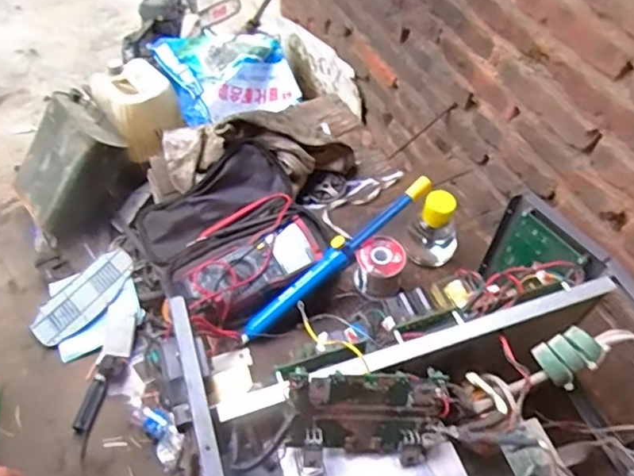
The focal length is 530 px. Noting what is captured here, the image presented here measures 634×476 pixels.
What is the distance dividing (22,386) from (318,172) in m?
1.207

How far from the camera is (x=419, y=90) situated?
3.910 feet

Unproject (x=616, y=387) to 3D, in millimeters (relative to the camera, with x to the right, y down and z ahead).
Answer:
(363, 180, 675)

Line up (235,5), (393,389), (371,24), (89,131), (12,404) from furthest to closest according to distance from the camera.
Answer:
(235,5), (89,131), (12,404), (371,24), (393,389)

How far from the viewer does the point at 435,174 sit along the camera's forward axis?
2.886 ft

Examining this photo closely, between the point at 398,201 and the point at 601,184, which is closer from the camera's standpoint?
the point at 398,201

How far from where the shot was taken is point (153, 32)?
6.109 feet

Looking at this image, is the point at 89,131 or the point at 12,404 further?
the point at 89,131

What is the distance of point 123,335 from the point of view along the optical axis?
1590 millimetres

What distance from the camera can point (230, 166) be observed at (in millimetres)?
788

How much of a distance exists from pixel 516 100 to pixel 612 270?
1.529ft

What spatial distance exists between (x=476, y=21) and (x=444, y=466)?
76.6 centimetres

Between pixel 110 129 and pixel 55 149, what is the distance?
0.590 ft

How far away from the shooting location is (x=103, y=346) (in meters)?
1.582

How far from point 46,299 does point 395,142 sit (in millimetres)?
1183

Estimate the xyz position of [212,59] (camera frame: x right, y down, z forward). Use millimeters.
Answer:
(-338, -577, 1649)

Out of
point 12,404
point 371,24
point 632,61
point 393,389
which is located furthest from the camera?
point 12,404

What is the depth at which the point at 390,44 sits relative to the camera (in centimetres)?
122.4

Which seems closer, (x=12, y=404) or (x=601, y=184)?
(x=601, y=184)

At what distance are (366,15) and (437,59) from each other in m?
0.295

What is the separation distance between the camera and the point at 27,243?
1.750 meters

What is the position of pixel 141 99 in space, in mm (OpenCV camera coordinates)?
(-589, -465, 1719)

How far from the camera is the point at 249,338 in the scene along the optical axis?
0.697 meters
